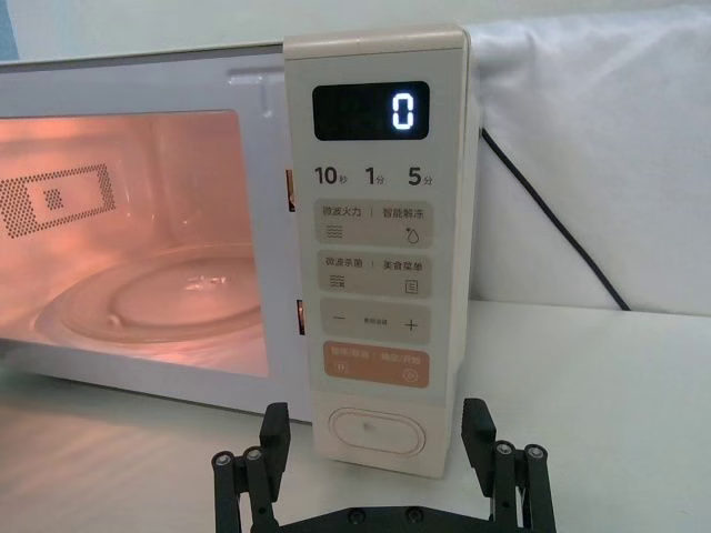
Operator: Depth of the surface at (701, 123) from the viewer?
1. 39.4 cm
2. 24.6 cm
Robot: 1.
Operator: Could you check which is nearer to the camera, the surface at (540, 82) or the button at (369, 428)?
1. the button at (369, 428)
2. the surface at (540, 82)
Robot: 1.
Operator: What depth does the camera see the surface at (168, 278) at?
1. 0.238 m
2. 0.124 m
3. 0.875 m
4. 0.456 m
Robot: 4.
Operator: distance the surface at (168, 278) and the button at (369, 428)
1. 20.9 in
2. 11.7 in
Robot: 2.
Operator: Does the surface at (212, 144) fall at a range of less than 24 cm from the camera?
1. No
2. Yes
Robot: 1.
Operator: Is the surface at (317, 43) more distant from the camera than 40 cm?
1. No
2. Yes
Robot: 1.
